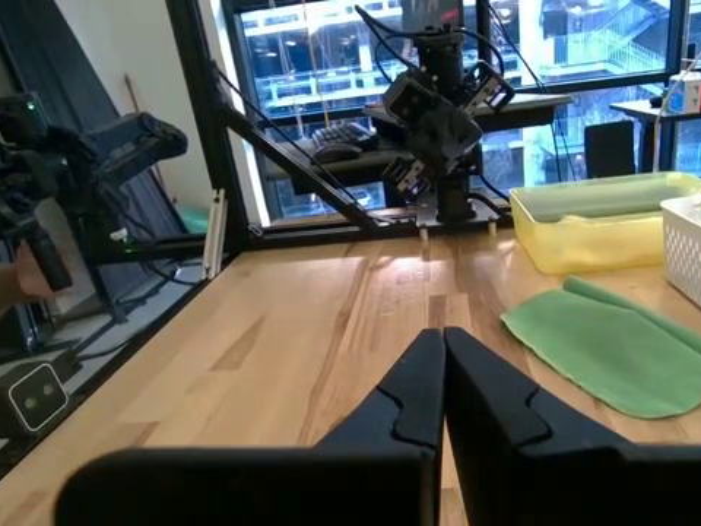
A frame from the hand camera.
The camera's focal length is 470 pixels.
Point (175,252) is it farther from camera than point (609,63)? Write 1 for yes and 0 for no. 0
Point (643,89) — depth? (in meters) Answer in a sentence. The camera sees point (643,89) at a depth of 3.17 m.
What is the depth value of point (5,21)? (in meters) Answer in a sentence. The estimated depth of point (5,21) from the camera is 2.37 m.
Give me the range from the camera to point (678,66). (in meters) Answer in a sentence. The distance from the camera to point (678,66) is 3.07 m.
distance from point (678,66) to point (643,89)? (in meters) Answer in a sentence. The segment joining point (678,66) and point (643,89) has a length of 0.27 m.
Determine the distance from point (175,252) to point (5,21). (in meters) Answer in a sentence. The distance from point (175,252) to point (5,21) is 2.29 m.
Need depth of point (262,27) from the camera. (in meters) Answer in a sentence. From where the picture was taken, point (262,27) is about 3.50 m away.
